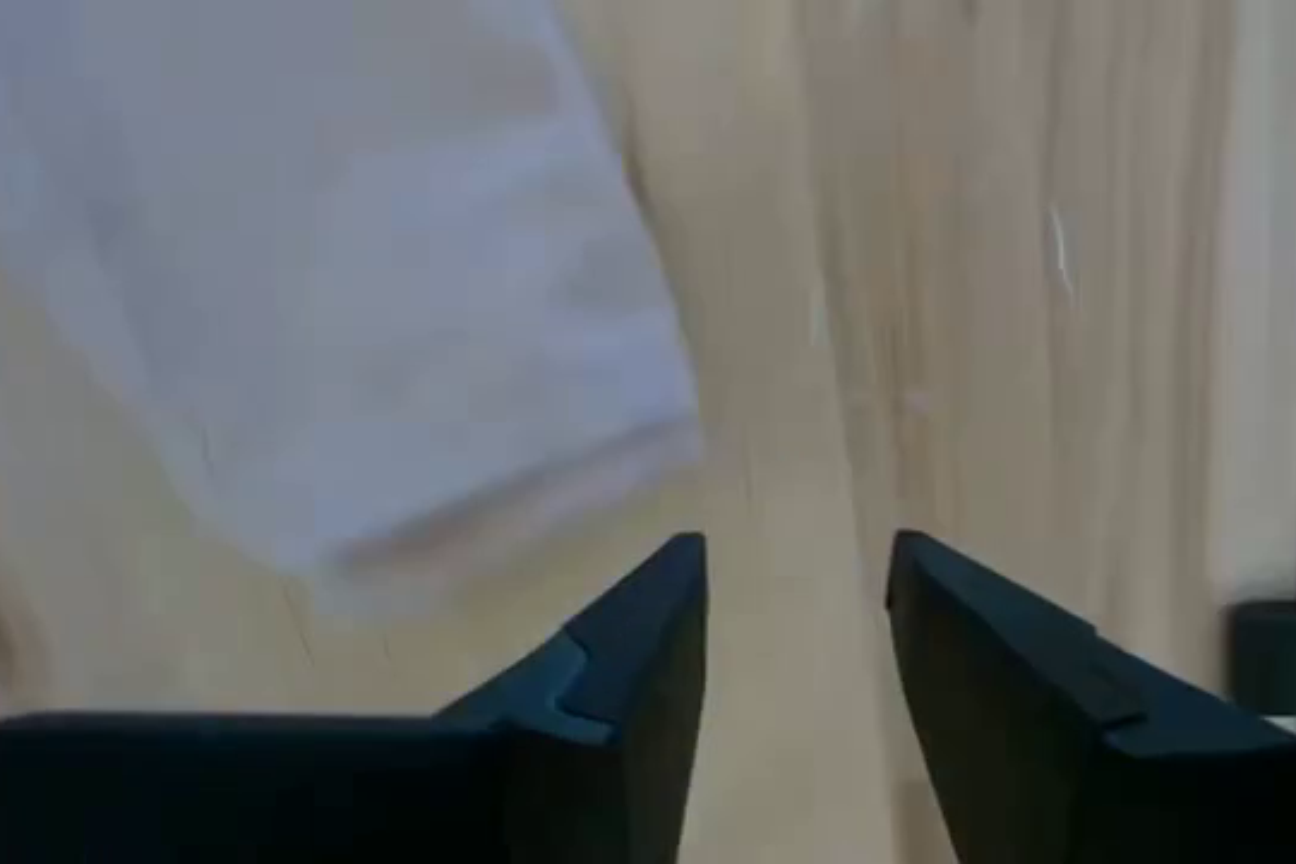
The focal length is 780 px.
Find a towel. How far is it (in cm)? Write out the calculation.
Position in the image: (291, 188)
Opposite edges: (27, 290), (666, 290)
Size in pixels = 666 − 27 = 639 px
Real size ≈ 12.3 cm
Distance = focal length × real size / size in pixels = 780 × 12.3 / 639 = 15.0 cm
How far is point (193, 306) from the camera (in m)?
0.150
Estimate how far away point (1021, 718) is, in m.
0.066
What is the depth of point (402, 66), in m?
0.141
